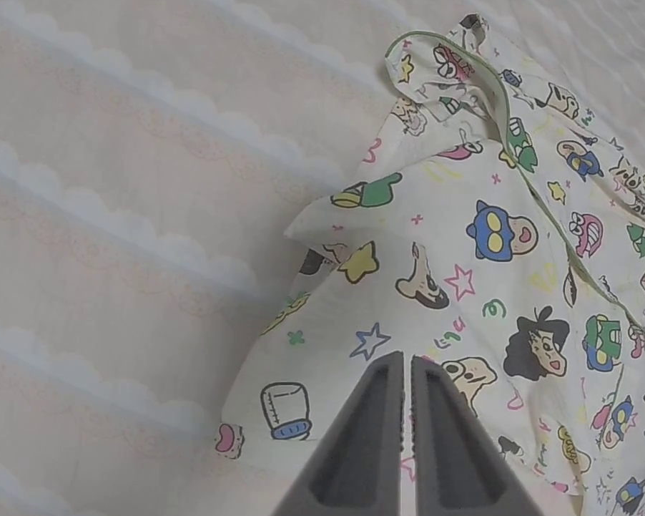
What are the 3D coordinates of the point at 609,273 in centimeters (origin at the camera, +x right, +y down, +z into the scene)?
(26.3, 2.8, 28.3)

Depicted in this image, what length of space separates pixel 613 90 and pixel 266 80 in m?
0.427

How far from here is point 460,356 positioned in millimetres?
216

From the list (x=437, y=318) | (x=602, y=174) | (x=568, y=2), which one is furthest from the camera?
(x=568, y=2)

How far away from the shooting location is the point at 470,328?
0.224 m

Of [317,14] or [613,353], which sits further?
[613,353]

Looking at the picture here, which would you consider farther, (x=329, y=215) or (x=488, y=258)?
(x=488, y=258)

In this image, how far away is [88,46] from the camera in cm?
18.4

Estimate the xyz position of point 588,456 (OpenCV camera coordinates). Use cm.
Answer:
(20.4, 17.9, 24.7)

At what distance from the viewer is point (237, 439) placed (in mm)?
185

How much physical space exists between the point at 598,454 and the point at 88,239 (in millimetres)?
397

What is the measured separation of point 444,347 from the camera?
8.21 inches

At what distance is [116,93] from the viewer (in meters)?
0.189

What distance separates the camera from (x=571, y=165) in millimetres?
283

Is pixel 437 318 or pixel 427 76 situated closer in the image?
pixel 437 318

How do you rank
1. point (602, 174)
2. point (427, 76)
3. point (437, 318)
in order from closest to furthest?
point (437, 318) → point (427, 76) → point (602, 174)

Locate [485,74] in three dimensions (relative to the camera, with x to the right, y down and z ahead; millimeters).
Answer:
(113, -127, 221)

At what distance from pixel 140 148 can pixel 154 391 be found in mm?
124

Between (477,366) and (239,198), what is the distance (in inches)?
6.96

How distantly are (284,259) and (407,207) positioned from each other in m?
0.079

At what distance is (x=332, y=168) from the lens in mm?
223

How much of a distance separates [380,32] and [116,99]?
0.618 ft

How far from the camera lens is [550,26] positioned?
310mm
